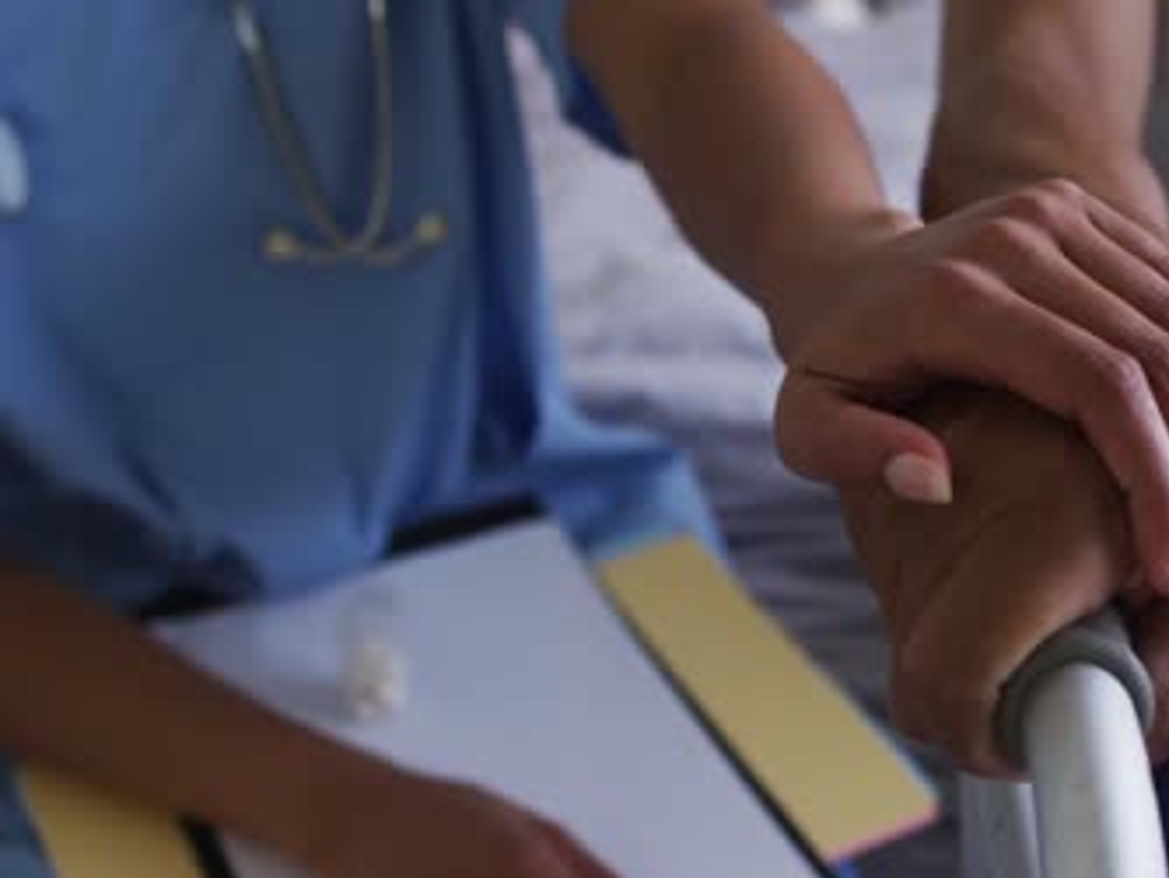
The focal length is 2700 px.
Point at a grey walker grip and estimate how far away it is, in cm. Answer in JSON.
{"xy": [1076, 652], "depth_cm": 63.2}
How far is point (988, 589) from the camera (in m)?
0.647
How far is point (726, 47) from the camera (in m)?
0.901
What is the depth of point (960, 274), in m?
0.678
